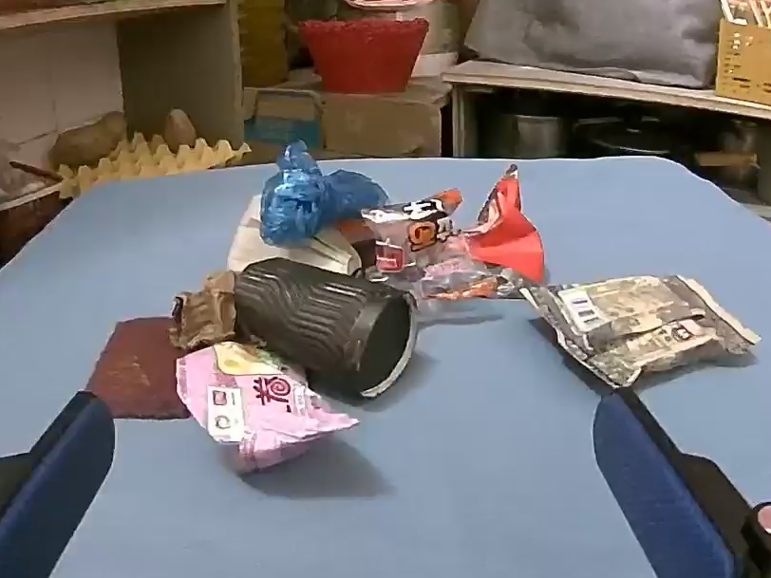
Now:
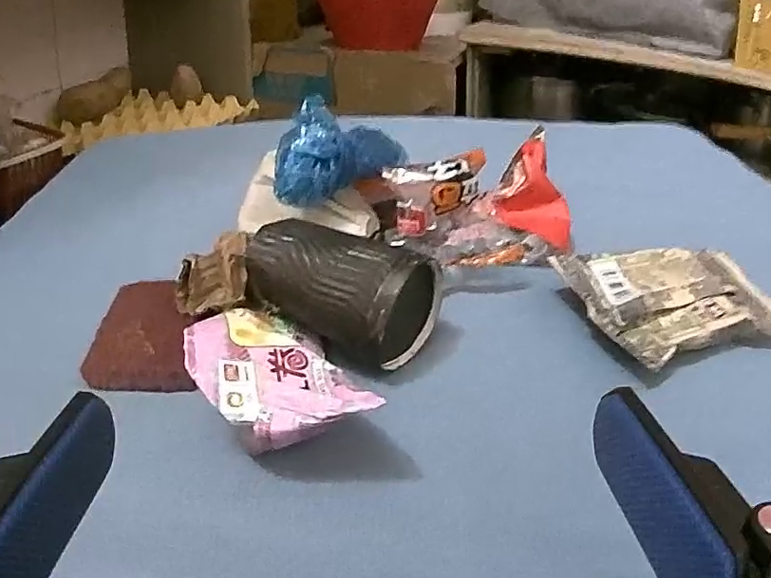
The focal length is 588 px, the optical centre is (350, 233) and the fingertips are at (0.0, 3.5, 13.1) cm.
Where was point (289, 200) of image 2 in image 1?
[274, 241]
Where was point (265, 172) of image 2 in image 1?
[252, 214]
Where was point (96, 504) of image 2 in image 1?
[95, 506]
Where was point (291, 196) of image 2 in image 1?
[276, 237]
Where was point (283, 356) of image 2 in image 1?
[267, 383]
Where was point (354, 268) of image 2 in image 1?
[332, 302]
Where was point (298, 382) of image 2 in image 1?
[281, 407]
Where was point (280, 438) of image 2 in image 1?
[264, 457]
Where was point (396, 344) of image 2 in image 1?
[373, 372]
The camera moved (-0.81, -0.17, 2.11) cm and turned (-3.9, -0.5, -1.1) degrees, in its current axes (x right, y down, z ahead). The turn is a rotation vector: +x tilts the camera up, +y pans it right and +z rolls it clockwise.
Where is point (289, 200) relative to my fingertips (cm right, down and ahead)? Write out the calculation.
Match in image 1: (274, 241)
Lens distortion: small
Without the rotation = (274, 241) rotated by (3.9, 0.5, 1.1) degrees = (279, 200)
Disparity in x = 279 - 289 = -10 px
Pixels from centre = 279 - 350 = -71 px
Depth = (focal length * move right - pixels from centre * move ahead) / disparity = (588 * (-0.81) - (-71) * 2.11) / (-10) = (-476.28 - (-149.81)) / (-10) = -326.47 / (-10) = 32.6 cm
Right of the camera = (x - centre x) * depth / focal length = (289 - 350) * 32.6 / 588 = -3.4 cm
Down from the camera = (y - centre y) * depth / focal length = (200 - 233) * 32.6 / 588 = -1.8 cm
From the fingertips = (right, down, depth) - fingertips = (-3.4, -1.8, 32.6) - (0.0, 3.5, 13.1) = (-3.4, -5.3, 19.5) cm
If I closed now, would that point be between the fingertips? no
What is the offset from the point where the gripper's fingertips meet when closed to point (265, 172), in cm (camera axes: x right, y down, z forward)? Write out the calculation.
Match in image 1: (252, 214)
Lens distortion: small
Without the rotation = (252, 214) rotated by (3.9, 0.5, 1.1) degrees = (258, 172)
Disparity in x = 258 - 265 = -7 px, too small to triangulate
Estimated depth ≈ 35.8 cm
Right of the camera ≈ -5.3 cm
Down from the camera ≈ -3.8 cm
From the fingertips = (right, down, depth) - fingertips = (-5.3, -3.8, 35.8) - (0.0, 3.5, 13.1) = (-5.3, -7.3, 22.7) cm
If I closed now, would that point be between the fingertips? no
